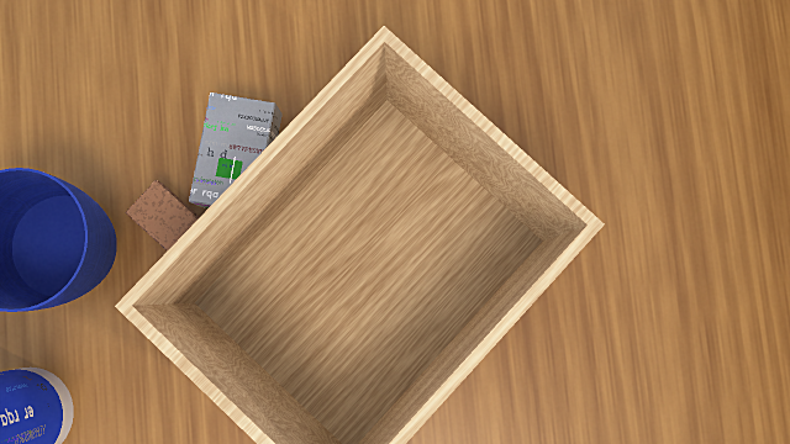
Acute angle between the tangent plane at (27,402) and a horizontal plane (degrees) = 90
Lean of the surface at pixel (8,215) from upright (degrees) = 11
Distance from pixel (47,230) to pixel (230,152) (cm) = 13
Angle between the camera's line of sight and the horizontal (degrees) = 84
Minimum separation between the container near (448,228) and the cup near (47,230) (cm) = 4
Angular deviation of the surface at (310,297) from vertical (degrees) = 90
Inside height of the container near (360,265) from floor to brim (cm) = 11
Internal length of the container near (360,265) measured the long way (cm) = 17
